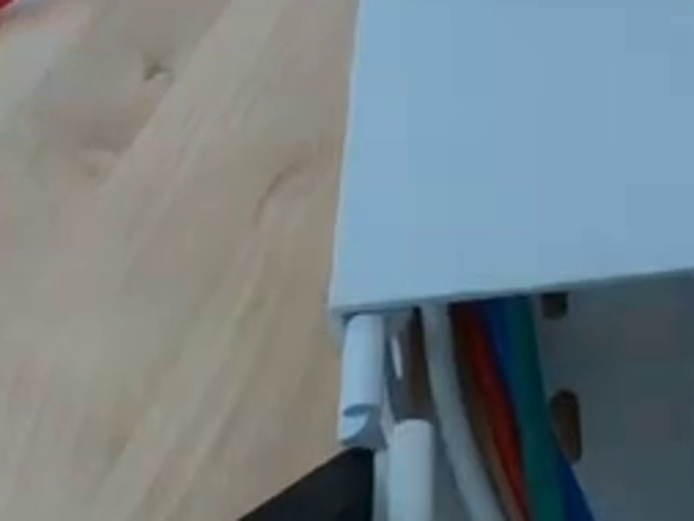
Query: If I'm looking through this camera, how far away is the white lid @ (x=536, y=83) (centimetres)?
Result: 12.7cm
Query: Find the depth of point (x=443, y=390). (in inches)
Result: 5.0in
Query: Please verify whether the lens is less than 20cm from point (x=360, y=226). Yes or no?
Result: yes
